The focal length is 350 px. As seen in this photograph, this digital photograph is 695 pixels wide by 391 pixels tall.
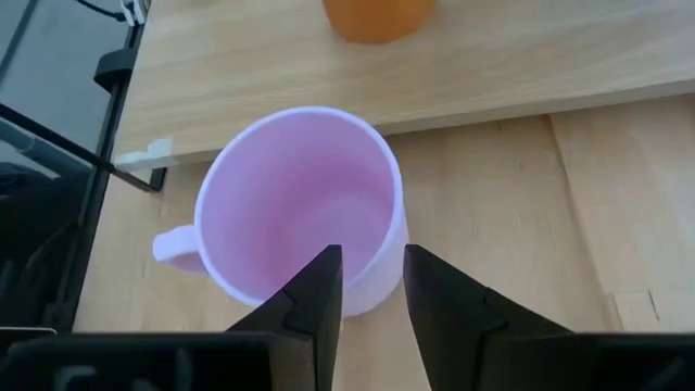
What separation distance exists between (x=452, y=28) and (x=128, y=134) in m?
0.221

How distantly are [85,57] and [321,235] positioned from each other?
1.918 meters

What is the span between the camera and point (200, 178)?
268mm

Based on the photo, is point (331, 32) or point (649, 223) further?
point (331, 32)

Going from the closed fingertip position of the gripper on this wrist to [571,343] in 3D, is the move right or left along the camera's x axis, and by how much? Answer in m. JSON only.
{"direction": "right", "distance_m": 0.016}

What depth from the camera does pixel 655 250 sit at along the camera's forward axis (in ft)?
0.603

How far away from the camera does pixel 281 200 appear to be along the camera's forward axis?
20.0 centimetres

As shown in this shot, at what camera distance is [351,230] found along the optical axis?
22.2 cm

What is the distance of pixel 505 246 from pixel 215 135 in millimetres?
187

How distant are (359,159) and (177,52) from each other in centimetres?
18.1

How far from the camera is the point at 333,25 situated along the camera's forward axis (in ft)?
0.730

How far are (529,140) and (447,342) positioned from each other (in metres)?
0.186

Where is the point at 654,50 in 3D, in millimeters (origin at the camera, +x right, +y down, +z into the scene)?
(158, -76, 179)

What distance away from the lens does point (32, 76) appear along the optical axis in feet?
5.371

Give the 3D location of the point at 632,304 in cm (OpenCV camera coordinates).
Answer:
(14.6, 5.4, 17.7)

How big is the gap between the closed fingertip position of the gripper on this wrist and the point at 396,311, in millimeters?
105

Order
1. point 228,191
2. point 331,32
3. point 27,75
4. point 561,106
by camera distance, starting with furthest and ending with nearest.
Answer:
point 27,75, point 331,32, point 561,106, point 228,191

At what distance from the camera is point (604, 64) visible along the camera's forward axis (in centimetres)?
18.1

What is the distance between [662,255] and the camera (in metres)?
0.182

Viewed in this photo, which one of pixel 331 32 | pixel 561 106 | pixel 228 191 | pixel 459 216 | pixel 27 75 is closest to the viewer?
pixel 228 191

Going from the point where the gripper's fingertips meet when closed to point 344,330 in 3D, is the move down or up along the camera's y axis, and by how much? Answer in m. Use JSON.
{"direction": "down", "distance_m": 0.058}

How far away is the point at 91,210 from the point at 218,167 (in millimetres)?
197

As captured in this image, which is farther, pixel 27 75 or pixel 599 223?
pixel 27 75

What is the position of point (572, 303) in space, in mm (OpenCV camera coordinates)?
(120, 55, 183)

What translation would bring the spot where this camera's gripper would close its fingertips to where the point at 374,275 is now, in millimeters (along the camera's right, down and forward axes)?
(1, 11, 25)

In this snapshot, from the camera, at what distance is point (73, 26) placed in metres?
1.710
